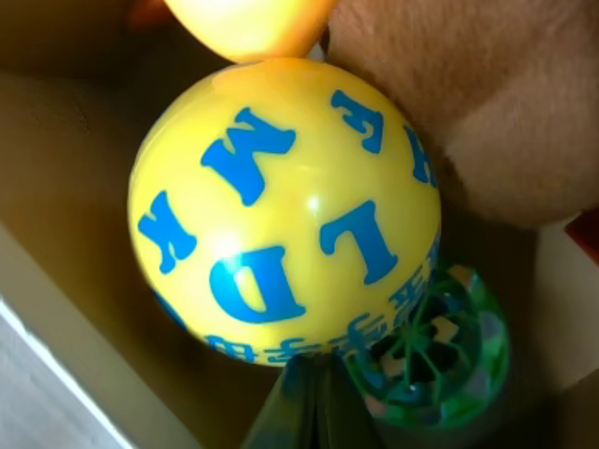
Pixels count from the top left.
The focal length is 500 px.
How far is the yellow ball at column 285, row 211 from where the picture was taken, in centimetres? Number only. 8.0
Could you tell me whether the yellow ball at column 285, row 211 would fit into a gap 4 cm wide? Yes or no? no
